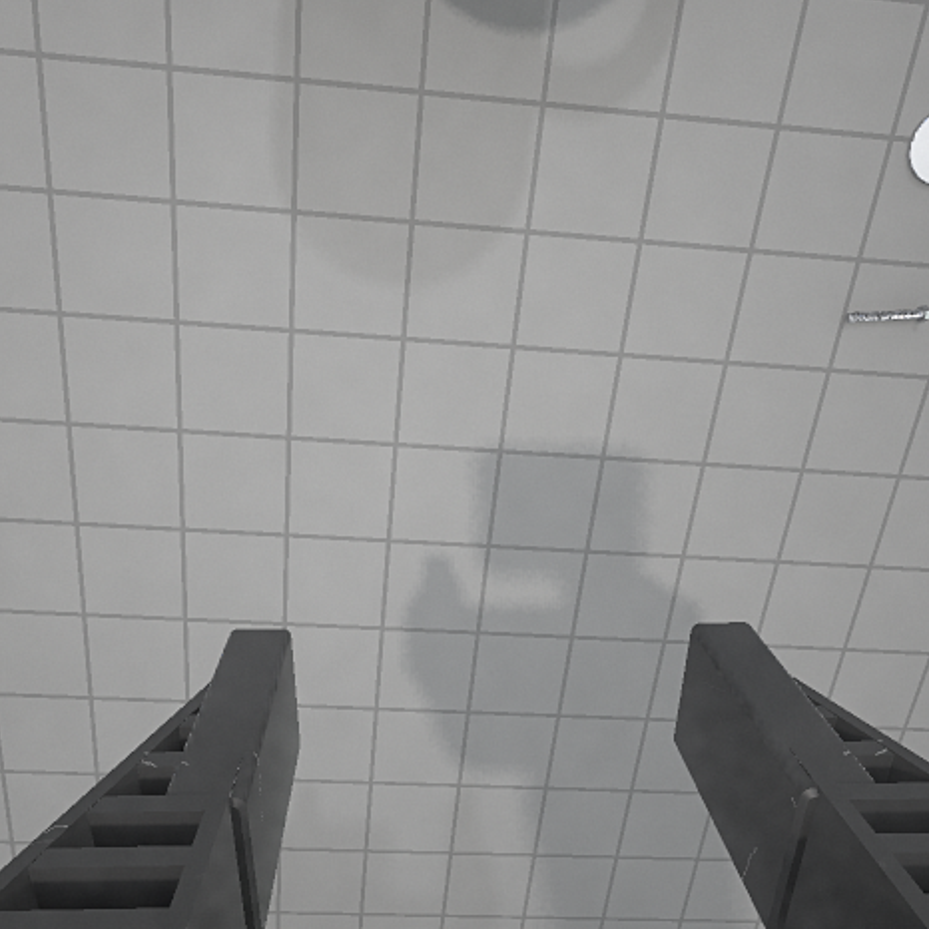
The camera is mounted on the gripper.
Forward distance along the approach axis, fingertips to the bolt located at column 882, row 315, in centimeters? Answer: approximately 14.8 cm
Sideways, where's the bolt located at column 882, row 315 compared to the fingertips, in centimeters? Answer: right: 14.3 cm
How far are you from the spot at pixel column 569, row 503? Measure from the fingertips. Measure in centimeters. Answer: approximately 15.9 cm
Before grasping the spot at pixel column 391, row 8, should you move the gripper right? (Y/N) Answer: N
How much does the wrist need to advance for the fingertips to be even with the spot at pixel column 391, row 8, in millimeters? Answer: approximately 151 mm
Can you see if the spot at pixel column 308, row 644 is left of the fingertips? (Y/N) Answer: Y
